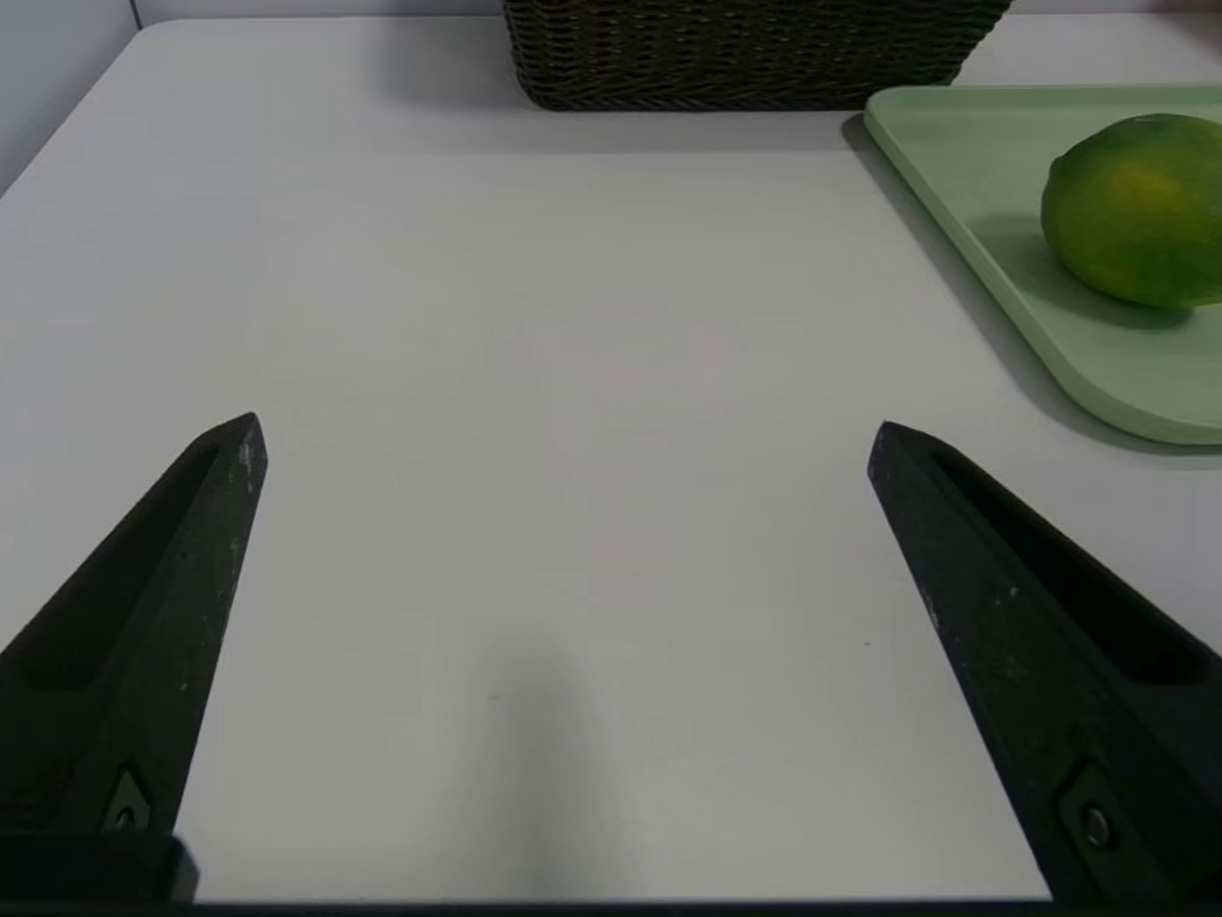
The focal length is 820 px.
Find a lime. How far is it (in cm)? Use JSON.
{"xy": [1169, 199], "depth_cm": 27.5}
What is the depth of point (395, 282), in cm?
33.0
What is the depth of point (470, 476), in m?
0.255
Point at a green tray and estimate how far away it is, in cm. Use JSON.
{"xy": [1192, 377], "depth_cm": 28.1}
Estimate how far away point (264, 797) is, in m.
0.185
